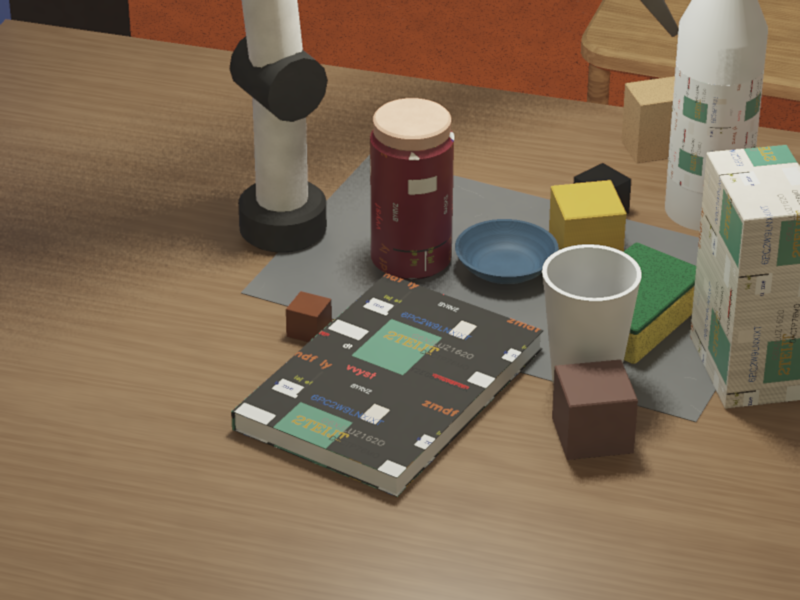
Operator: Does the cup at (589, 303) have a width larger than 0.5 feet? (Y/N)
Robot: N
